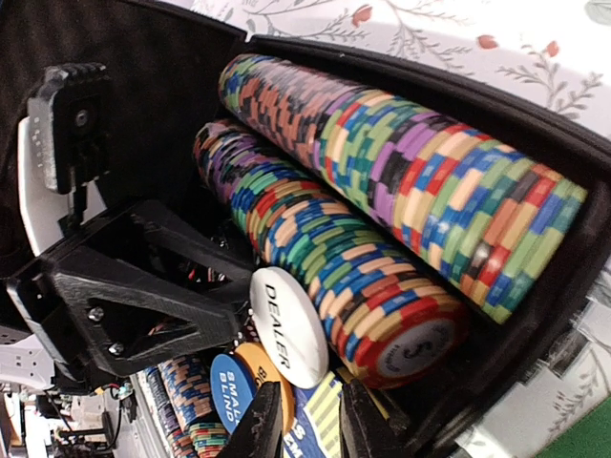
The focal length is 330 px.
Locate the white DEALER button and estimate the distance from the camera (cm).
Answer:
[288,327], 10.9 cm

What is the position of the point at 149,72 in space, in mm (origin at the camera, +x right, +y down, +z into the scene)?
(-107, -105, 187)

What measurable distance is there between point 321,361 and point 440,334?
0.127 ft

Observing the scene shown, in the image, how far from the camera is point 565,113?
8.2 cm

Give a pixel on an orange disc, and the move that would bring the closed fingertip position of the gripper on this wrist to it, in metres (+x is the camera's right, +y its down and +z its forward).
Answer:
[269,366], offset (-0.018, 0.008, 0.038)

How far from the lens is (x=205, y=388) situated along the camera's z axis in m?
0.188

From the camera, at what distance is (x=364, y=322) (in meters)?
0.086

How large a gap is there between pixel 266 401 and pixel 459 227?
0.065 metres

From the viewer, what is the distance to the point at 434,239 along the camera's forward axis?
0.075 metres

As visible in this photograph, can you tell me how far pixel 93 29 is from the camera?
0.522 feet

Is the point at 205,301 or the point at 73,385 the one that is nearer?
the point at 205,301

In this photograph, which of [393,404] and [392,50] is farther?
[392,50]

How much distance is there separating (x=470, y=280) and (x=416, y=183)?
2.7 centimetres

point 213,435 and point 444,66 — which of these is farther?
point 213,435

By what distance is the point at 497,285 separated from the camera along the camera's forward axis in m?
0.064

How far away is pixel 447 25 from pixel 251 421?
0.541ft

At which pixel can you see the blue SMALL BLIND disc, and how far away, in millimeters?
[234,386], 147 millimeters

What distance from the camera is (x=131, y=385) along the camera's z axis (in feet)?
1.385

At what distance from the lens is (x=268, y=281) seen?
0.116m

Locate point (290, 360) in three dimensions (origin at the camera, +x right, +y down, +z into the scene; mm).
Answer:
(-6, 49, 113)
